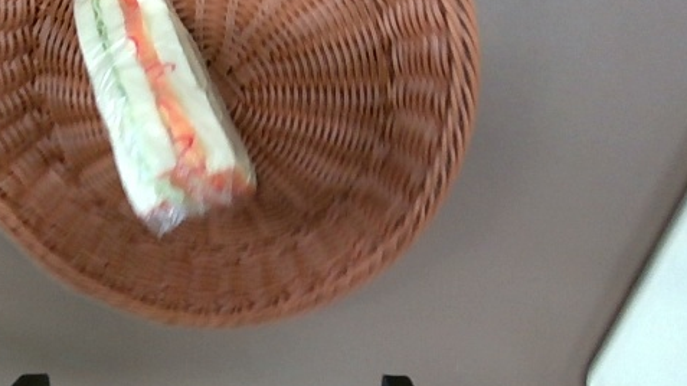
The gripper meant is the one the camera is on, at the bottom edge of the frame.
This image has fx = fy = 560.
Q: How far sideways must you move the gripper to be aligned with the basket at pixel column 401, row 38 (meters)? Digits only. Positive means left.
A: -0.092
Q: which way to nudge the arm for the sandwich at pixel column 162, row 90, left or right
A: left
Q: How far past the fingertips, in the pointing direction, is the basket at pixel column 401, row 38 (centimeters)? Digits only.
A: 17.2
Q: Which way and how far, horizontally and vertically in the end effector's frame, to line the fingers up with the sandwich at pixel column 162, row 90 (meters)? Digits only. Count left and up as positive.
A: (0.033, 0.088)
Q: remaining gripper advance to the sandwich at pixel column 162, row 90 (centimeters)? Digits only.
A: 11.0
